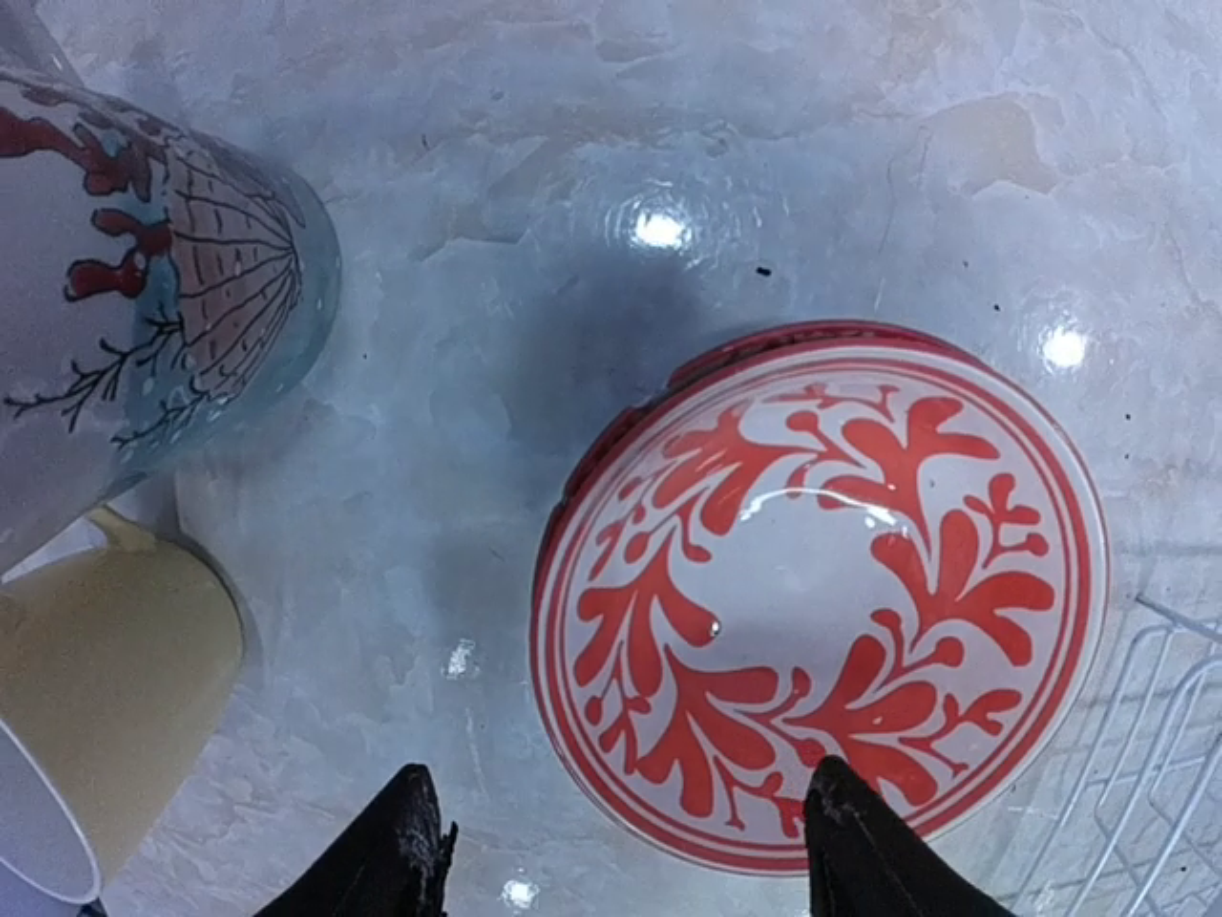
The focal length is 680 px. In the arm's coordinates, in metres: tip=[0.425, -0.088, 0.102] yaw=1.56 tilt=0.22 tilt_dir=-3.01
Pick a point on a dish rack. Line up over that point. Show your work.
Dish rack: pixel (1127, 841)
Spot straight below the gripper: (624, 691)
Offset right in the picture ≈ 0.235 m
Offset up in the picture ≈ -0.160 m
Picture right, in the arm's axes = (cos(yaw), sin(yaw)) = (cos(1.56), sin(1.56)) = (0.011, 1.000)
Picture up, in the arm's axes = (-sin(yaw), cos(yaw)) = (-1.000, 0.011)
Move = offset right · picture right + offset up · picture up = 0.235 · (0.011, 1.000) + (-0.160) · (-1.000, 0.011) = (0.163, 0.233) m
New position = tip + move = (0.425, -0.088) + (0.163, 0.233) = (0.588, 0.145) m
Length of the move = √(0.163² + 0.233²) = 0.284 m
Lined up to begin with (within 0.02 m)? 0.284 ≥ 0.02, so no
